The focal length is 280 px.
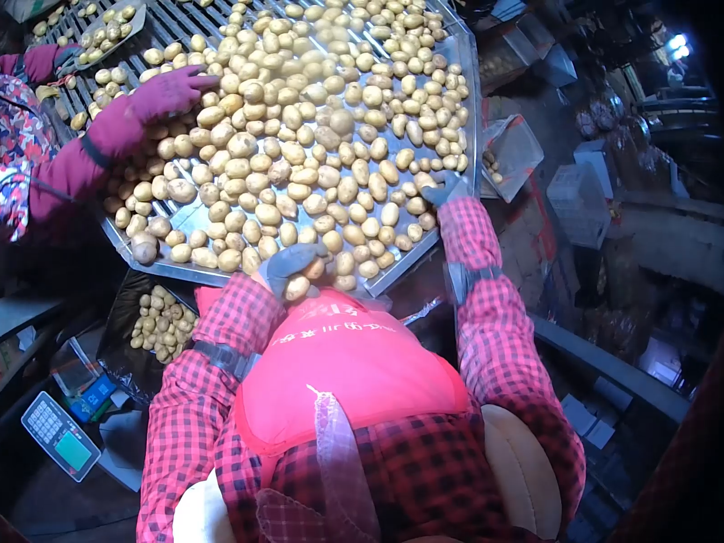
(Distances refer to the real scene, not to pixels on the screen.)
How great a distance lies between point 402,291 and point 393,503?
3.904 feet

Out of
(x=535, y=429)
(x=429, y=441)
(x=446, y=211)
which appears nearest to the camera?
(x=429, y=441)

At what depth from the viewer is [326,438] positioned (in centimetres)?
14.6

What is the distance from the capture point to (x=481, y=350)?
0.343 m

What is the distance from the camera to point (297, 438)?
17.1cm

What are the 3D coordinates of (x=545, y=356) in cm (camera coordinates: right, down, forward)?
(156.5, 69.7, 189.1)

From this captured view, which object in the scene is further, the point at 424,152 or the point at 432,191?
the point at 424,152

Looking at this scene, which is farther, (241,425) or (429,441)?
(241,425)

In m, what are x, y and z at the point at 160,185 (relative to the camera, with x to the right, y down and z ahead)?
(-0.385, -0.168, 0.417)

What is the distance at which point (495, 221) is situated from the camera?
5.015ft

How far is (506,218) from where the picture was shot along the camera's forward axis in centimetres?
154.9

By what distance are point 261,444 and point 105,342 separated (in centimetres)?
77.2

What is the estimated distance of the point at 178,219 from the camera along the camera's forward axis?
0.474m

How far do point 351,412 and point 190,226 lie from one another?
1.625 feet

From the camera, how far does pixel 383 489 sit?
0.405 ft

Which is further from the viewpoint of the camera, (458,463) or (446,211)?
(446,211)

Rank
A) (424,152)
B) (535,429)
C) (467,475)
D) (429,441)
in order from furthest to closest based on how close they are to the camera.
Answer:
1. (424,152)
2. (535,429)
3. (429,441)
4. (467,475)

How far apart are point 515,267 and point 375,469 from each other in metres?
1.808

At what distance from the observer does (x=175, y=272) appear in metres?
0.453

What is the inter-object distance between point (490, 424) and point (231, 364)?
34.2 cm

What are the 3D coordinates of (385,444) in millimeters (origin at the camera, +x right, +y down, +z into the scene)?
(18, 111, 155)

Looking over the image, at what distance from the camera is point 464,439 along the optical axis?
162 mm

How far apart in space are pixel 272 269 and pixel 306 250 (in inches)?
2.36
